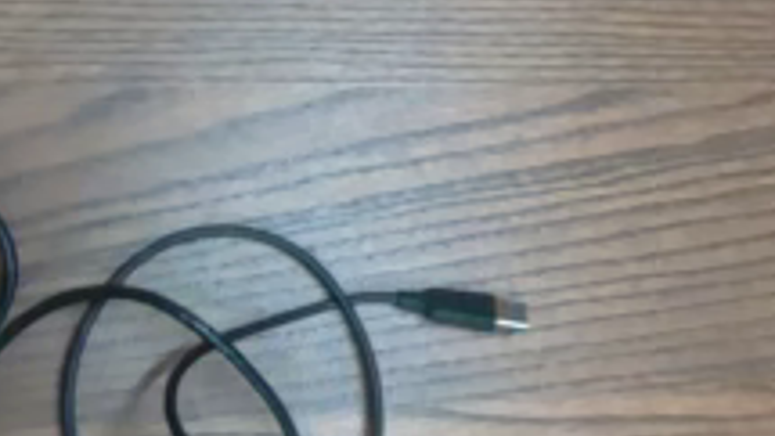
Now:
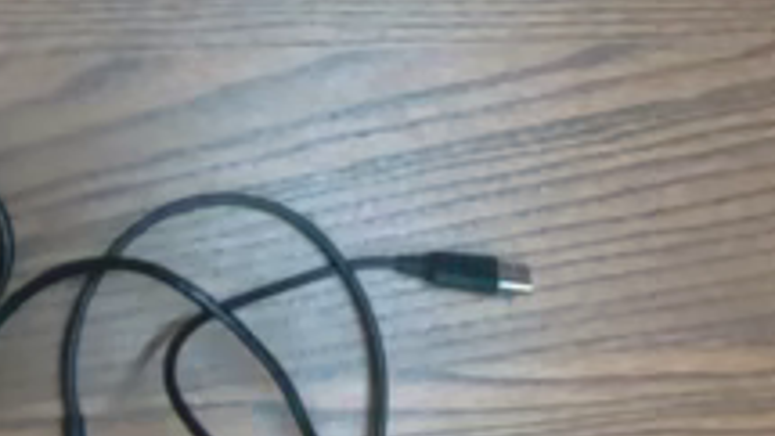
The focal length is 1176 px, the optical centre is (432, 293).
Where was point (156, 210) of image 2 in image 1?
[159, 240]
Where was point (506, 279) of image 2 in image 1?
[503, 317]
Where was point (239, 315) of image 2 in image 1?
[239, 346]
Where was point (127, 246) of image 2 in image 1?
[130, 275]
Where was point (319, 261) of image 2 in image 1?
[318, 294]
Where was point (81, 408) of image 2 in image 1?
[78, 435]
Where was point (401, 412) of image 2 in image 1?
out of view
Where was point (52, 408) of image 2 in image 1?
[48, 434]
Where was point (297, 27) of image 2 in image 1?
[304, 62]
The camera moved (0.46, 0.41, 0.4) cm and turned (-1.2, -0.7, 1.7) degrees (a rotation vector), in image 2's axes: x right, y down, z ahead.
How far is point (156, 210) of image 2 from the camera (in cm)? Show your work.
Match in image 1: (159, 240)
Lens distortion: small
Corrected for the turn = (159, 240) rotated by (1.2, 0.7, -1.7) degrees = (172, 223)
Parallax in x = 172 - 156 = 16 px
Pixels from centre = 172 - 432 = -260 px
Depth = (focal length · move right - pixels from centre · move ahead) / parallax = (1176 · 0.46 - (-260) · 0.4) / 16 = (540.96 - (-104)) / 16 = 644.96 / 16 = 40.3 cm
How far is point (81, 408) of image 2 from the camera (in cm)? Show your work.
Match in image 1: (78, 435)
Lens distortion: small
Corrected for the turn = (78, 435) rotated by (1.2, 0.7, -1.7) degrees = (98, 420)
Parallax in x = 98 - 81 = 17 px
Pixels from centre = 98 - 432 = -334 px
Depth = (focal length · move right - pixels from centre · move ahead) / parallax = (1176 · 0.46 - (-334) · 0.4) / 17 = (540.96 - (-133.6)) / 17 = 674.56 / 17 = 39.7 cm
